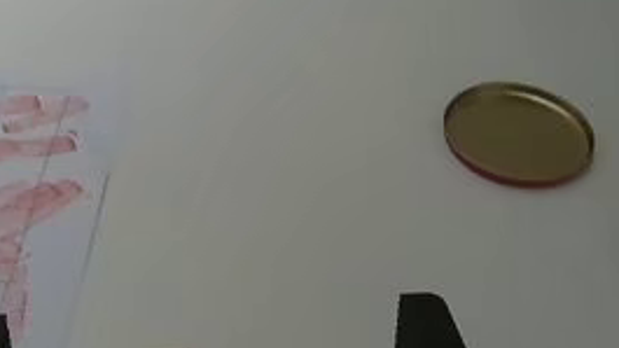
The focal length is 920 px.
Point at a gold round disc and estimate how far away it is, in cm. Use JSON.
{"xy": [512, 131], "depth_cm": 44.1}
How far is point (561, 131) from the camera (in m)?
0.441
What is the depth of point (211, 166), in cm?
42.8
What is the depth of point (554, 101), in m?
0.454
